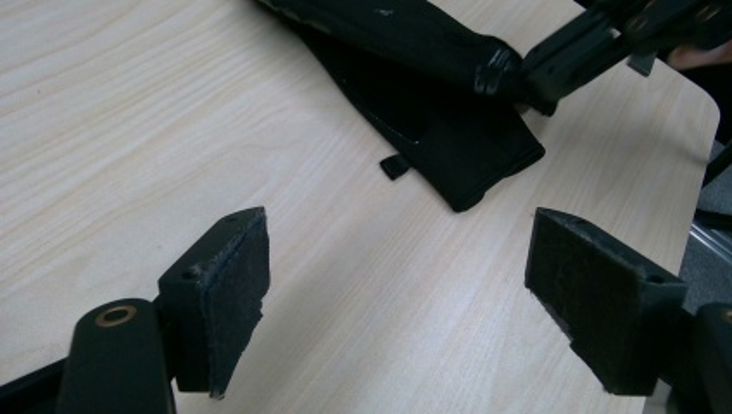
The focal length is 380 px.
Q1. I'm wondering how far the spot at [320, 152] is from the spot at [342, 338]. I need it in millimetres. Format: JSON
A1. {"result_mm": 103}

Q2. the depth at the spot at [435, 338]? I need it in millimetres. Format: JSON
A2. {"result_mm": 186}

Q3. How much distance lies between the spot at [435, 338] and the spot at [21, 147], point to point? I need it in millimetres. Format: JSON
A3. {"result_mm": 221}

Q4. camera to the spot at [57, 31] distance pls
I need it in millimetres. Format: JSON
A4. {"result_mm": 210}

